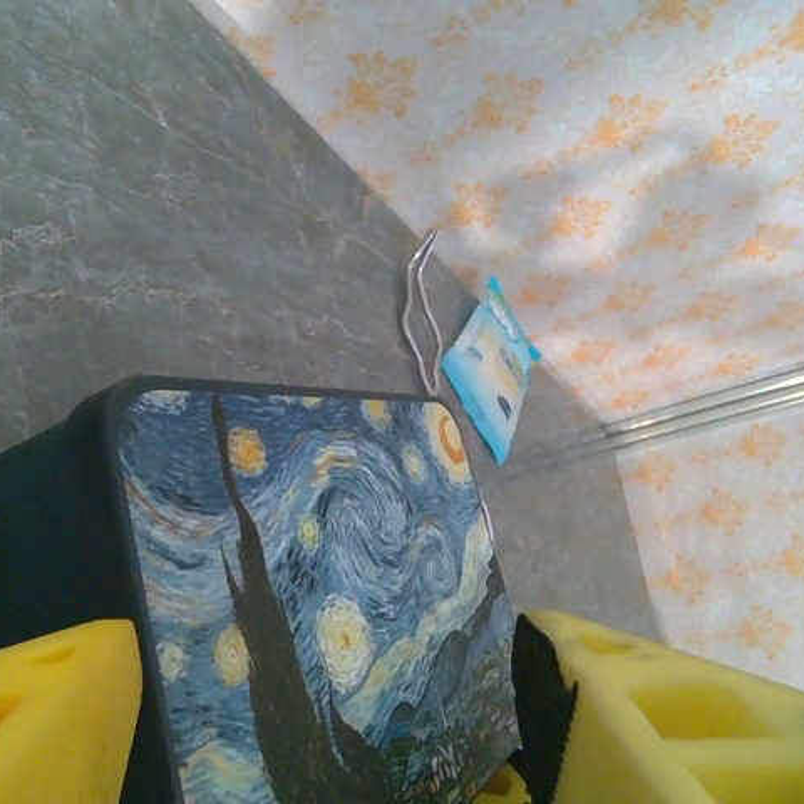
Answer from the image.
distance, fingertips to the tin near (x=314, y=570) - 7.3 centimetres
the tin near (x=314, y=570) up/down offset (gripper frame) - 3.8 centimetres down
